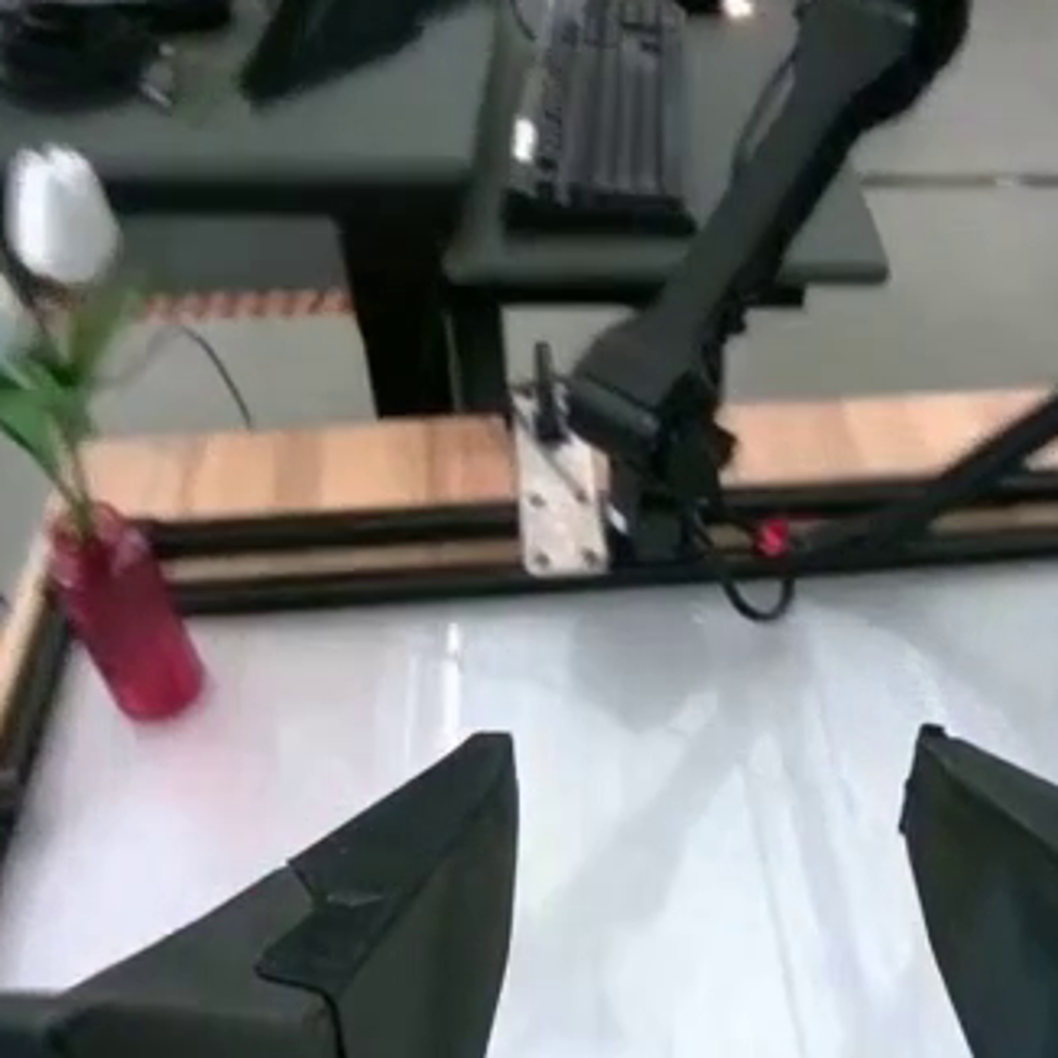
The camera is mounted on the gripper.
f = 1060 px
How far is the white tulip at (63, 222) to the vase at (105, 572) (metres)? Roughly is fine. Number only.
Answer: 0.21
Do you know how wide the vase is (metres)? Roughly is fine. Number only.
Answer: 0.05
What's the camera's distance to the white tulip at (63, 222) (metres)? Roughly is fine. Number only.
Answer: 0.36
